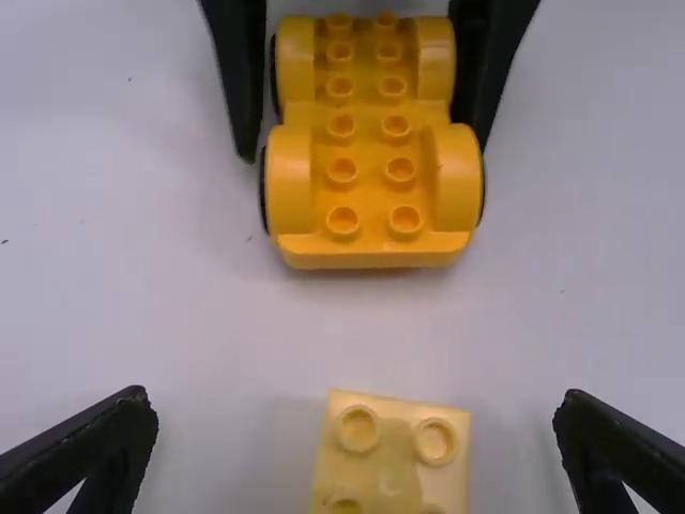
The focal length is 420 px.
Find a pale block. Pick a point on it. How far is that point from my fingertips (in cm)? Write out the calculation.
Where the fingertips would meet: pixel (353, 412), depth ≈ 9.5 cm
Pale block: pixel (391, 455), depth ≈ 8.8 cm
Forward = object depth - fingertip depth = 8.8 - 9.5 = -0.7 cm
Right of the fingertips ≈ 0.8 cm
Down from the fingertips ≈ 0.7 cm
Total distance = √(forward² + right² + down²) = √((-0.7)² + 0.8² + 0.7²) = 1.3 cm
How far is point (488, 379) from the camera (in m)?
0.115
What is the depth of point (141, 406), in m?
0.090
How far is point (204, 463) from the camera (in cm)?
10.4
